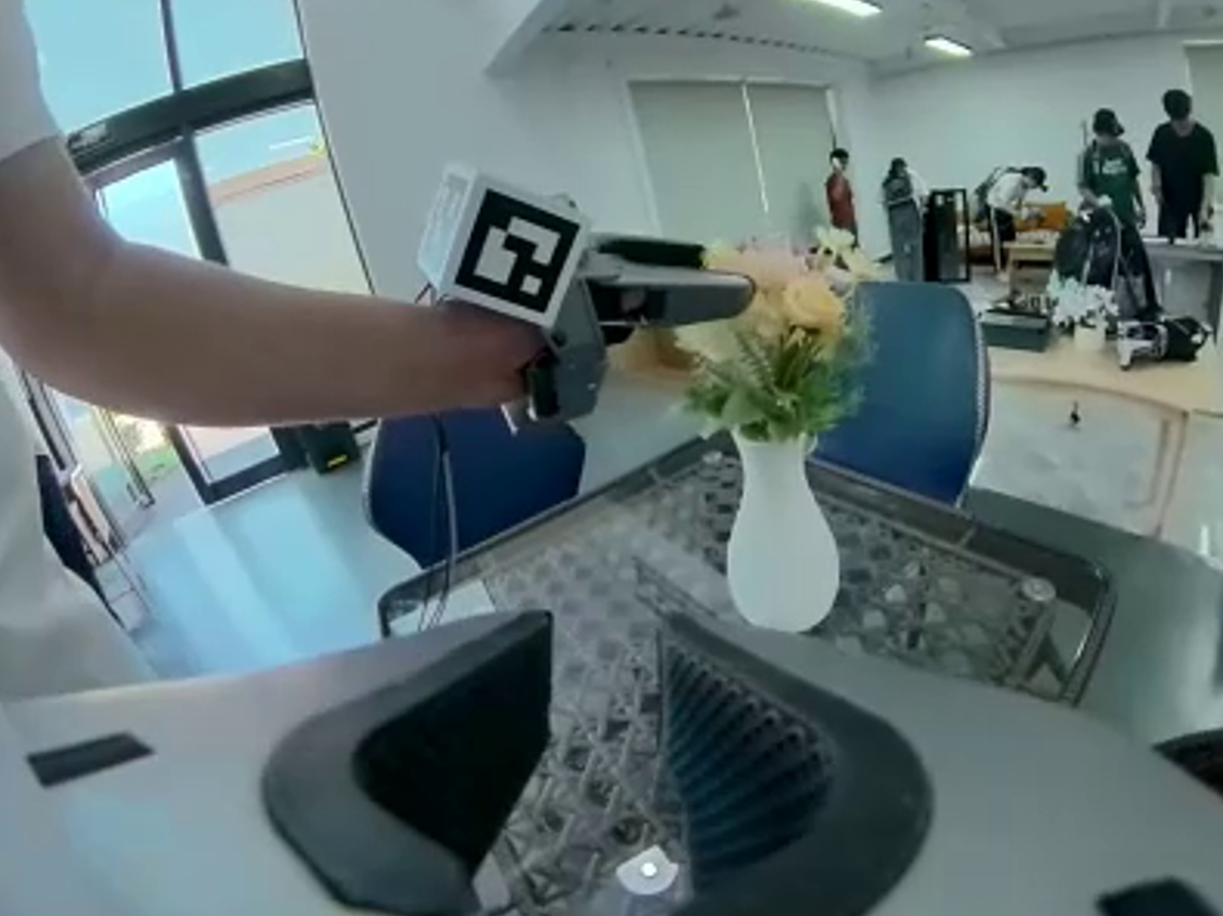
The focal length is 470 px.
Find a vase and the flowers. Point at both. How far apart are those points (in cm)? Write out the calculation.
Vase: at (781, 543), depth ≈ 36.9 cm
Flowers: at (775, 341), depth ≈ 30.0 cm
Offset across the image ≈ 16.3 cm
Depth offset = 36.9 − 30.0 = 6.9 cm
Straight-line distance = √(offset across the image² + depth offset²) = √(16.3² + 6.9²) = 17.7 cm
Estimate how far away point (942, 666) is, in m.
0.326
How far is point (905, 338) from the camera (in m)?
0.804
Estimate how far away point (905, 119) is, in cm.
506.4
